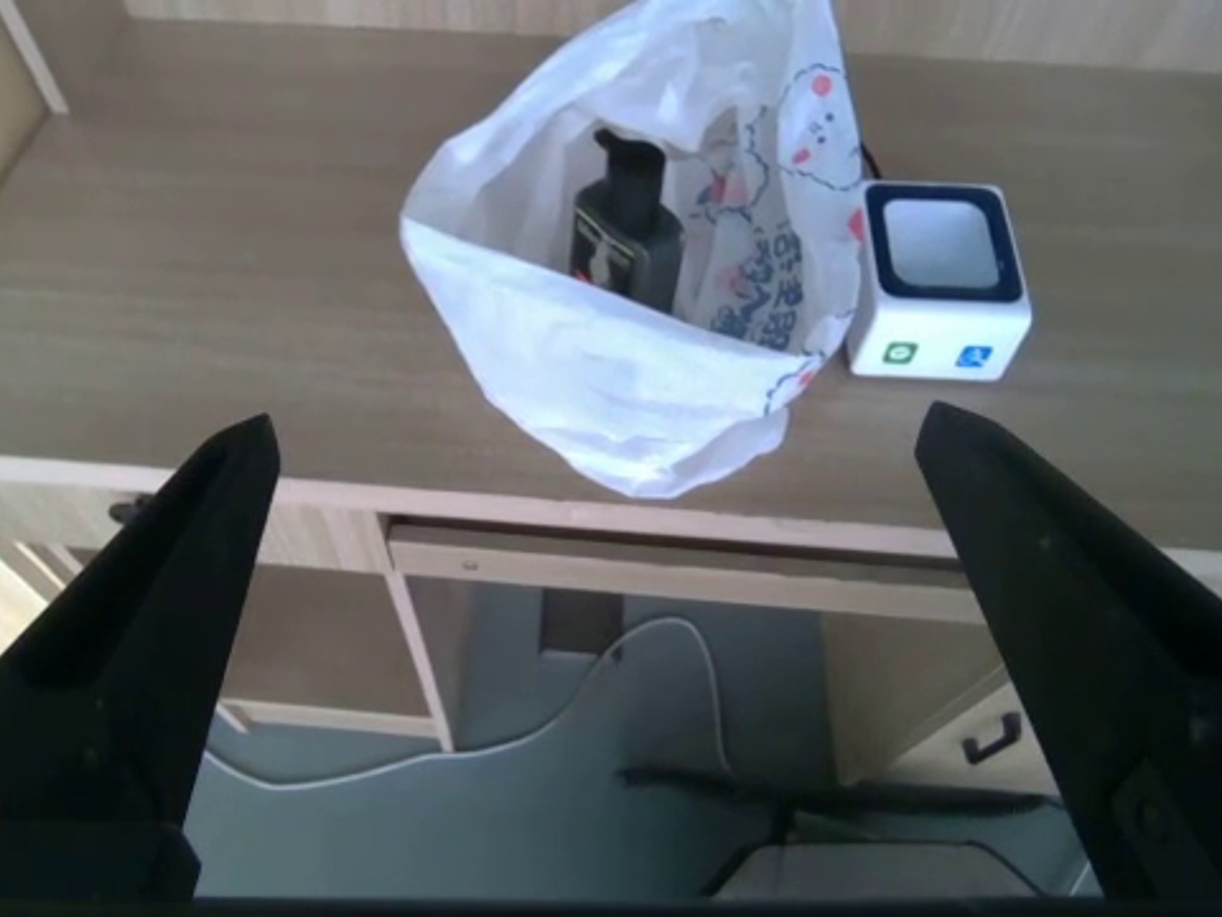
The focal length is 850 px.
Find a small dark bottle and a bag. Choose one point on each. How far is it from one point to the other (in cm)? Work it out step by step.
Small dark bottle: at (627, 227), depth ≈ 45.7 cm
Bag: at (650, 393), depth ≈ 43.4 cm
Gap across the image ≈ 9.2 cm
Depth gap = 45.7 - 43.4 = 2.3 cm
Total distance = √(gap across the image² + depth gap²) = √(9.2² + 2.3²) = 9.5 cm
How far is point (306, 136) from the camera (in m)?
0.666
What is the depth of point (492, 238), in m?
0.540
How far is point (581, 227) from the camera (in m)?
0.483
